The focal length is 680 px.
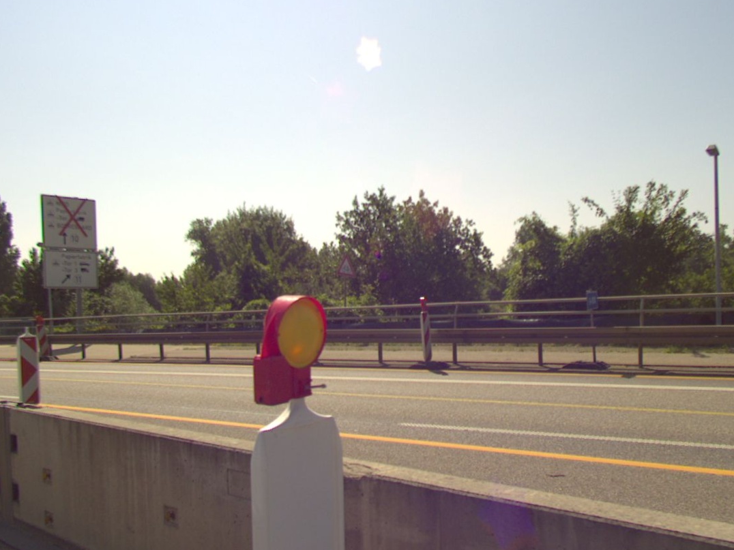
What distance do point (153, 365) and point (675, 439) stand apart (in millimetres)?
17485

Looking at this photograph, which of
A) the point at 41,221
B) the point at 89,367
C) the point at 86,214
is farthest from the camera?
the point at 86,214

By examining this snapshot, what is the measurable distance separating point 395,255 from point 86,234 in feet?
46.5

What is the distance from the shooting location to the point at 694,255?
1657 centimetres

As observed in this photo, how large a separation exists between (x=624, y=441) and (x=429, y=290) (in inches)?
809

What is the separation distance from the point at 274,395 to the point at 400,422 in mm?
4270

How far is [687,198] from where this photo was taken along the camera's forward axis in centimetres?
1738

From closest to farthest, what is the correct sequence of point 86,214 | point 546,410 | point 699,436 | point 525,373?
point 699,436, point 546,410, point 525,373, point 86,214

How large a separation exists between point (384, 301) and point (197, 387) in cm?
1649

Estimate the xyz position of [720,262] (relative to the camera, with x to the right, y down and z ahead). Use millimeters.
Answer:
(8148, -279, 15467)

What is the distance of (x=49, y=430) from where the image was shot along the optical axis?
1009cm

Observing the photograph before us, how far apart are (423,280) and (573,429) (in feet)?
61.5

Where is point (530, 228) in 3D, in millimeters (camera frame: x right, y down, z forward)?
(4657, -1265, 19330)

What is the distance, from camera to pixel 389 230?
28.0 m

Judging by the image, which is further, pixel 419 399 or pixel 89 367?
pixel 89 367

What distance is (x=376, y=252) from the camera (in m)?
27.7

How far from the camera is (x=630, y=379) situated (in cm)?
1212

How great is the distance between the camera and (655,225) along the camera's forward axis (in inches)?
683

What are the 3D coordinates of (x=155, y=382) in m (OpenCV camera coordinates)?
(-5.02, 2.51, 16.28)

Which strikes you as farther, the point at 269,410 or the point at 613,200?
the point at 613,200

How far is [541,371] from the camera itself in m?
13.7

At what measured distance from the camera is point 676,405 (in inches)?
356

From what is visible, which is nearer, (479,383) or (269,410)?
(269,410)
